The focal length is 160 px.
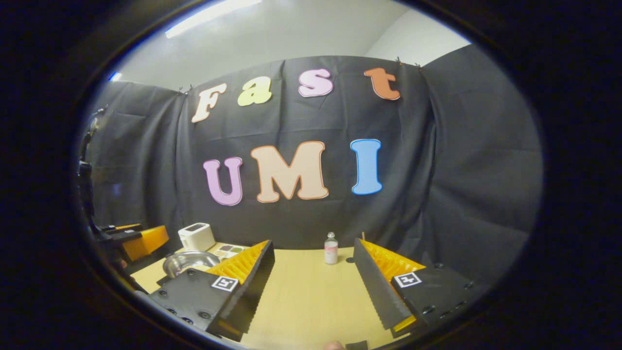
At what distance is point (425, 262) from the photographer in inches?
22.68

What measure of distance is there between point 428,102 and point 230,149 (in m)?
1.166

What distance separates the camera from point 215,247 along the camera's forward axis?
2.547 feet

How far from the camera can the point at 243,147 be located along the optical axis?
2.441 feet

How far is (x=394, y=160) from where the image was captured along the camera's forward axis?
0.687 m

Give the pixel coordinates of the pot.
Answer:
(187, 262)

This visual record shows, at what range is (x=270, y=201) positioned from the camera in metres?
0.771

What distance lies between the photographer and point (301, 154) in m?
0.721

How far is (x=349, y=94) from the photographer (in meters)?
0.660

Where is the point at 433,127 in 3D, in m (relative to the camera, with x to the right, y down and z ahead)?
(0.668, -0.319, 0.605)

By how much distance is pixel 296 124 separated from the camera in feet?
2.324

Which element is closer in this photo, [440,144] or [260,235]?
[440,144]

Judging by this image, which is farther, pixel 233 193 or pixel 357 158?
pixel 233 193

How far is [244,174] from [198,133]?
0.478 meters

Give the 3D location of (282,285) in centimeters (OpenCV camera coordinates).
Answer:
(-11.7, 49.0, 48.5)

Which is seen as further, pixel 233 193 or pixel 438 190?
pixel 233 193

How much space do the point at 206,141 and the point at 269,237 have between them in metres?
0.752

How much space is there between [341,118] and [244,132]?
0.502 meters
